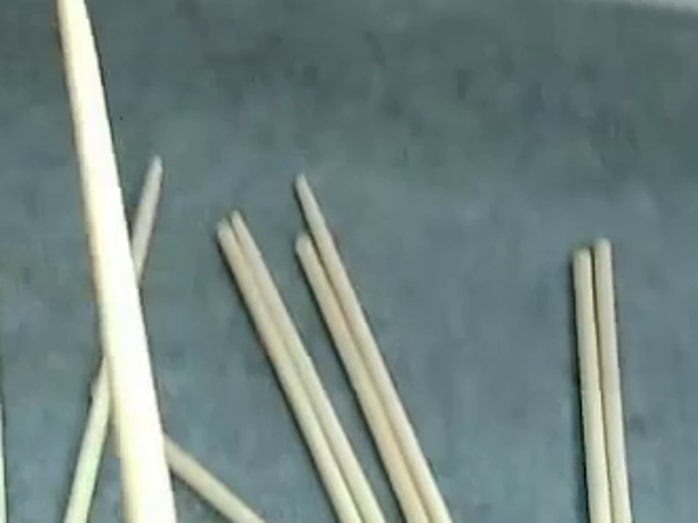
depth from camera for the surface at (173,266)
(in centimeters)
approx. 30.9 centimeters
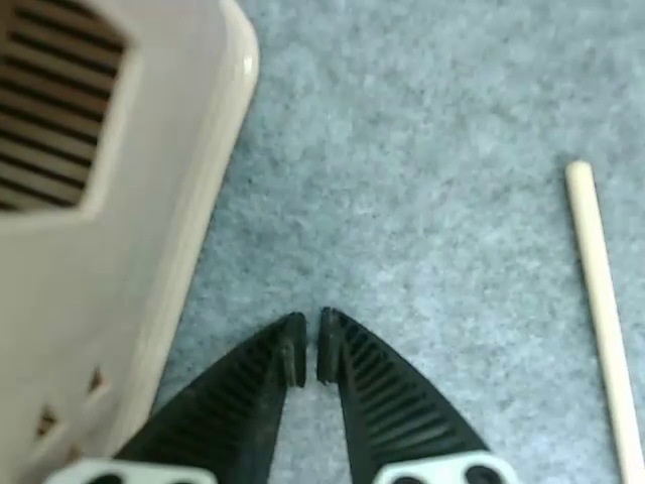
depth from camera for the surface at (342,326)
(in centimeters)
approx. 12.0 centimeters
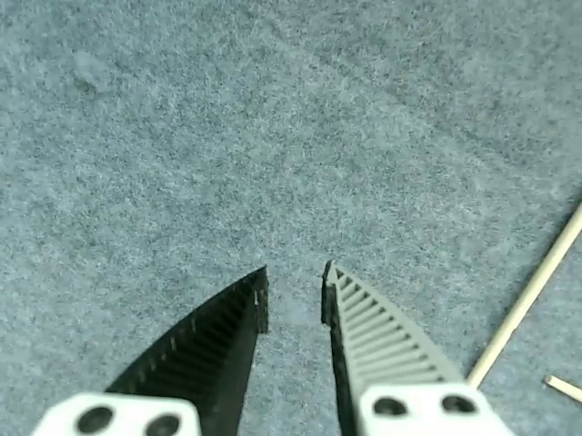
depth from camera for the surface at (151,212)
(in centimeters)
approx. 20.2 centimeters
